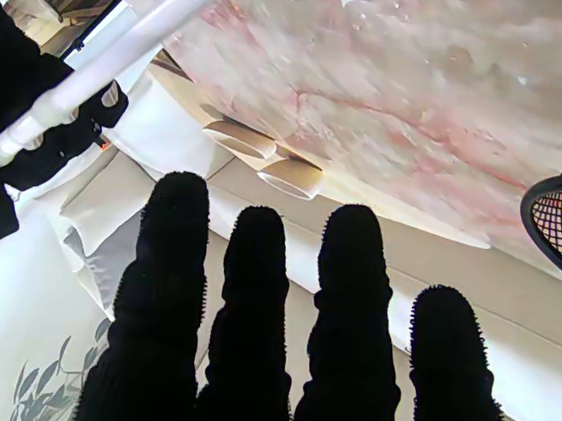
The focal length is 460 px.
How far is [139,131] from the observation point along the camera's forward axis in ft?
3.068

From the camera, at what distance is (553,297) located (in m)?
0.480

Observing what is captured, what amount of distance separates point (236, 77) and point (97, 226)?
407mm

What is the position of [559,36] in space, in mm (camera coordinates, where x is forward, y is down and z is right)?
(259, -88, 140)

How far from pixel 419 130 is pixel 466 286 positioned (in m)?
0.189

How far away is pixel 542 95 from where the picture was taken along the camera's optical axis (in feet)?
0.982

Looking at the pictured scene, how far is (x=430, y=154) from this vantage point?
17.73 inches

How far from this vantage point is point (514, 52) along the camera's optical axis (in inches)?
11.33

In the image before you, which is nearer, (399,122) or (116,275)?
(399,122)

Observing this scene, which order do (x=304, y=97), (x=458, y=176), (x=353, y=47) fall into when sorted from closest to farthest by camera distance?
(x=353, y=47), (x=458, y=176), (x=304, y=97)

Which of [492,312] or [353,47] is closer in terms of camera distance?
[353,47]

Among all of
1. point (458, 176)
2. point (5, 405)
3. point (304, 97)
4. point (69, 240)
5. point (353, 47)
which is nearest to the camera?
point (353, 47)

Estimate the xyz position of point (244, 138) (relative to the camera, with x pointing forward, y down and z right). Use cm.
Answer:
(82.1, -12.7, -6.6)

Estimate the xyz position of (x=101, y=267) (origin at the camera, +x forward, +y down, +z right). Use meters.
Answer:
(0.760, 0.097, -0.309)

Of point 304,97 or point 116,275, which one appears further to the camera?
point 116,275

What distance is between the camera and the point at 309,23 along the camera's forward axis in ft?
1.296

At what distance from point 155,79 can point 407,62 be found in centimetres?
73.1

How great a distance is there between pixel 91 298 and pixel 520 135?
2.098ft

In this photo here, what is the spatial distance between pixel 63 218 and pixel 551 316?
2.670 feet

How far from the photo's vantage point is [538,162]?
1.165 ft

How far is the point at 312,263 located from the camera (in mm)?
598

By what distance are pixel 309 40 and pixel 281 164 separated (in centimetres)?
34.3

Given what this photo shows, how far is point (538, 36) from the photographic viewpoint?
267mm
